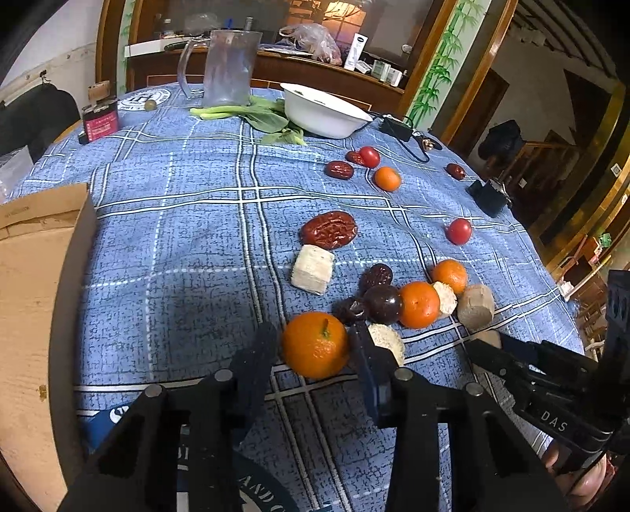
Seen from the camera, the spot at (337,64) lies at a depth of 66 centimetres.
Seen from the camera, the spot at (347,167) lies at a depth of 26 centimetres.
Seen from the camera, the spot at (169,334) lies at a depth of 12 centimetres.
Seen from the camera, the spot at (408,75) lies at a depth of 68 centimetres.
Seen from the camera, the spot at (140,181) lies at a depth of 18 centimetres.
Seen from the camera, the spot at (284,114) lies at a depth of 33 centimetres.
